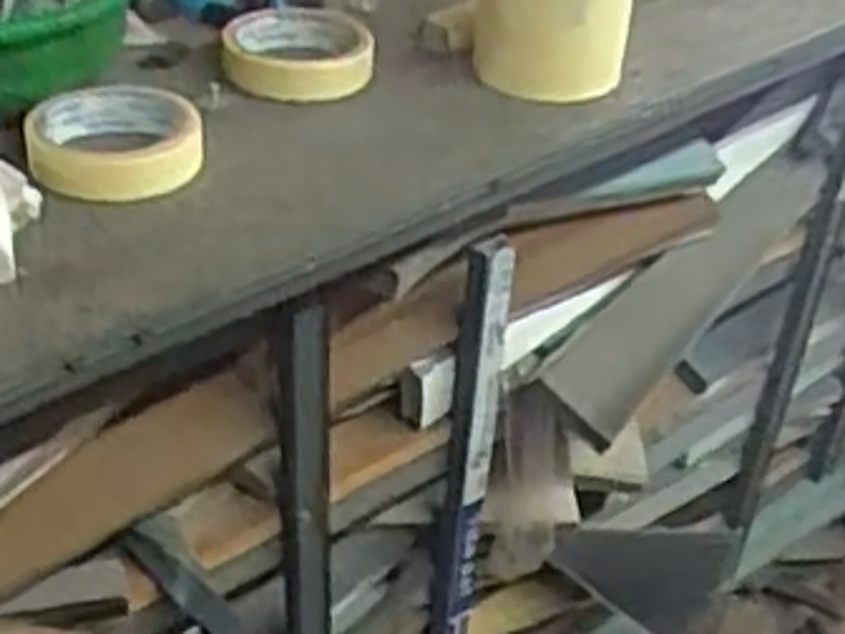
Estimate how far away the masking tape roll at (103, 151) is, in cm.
75.2
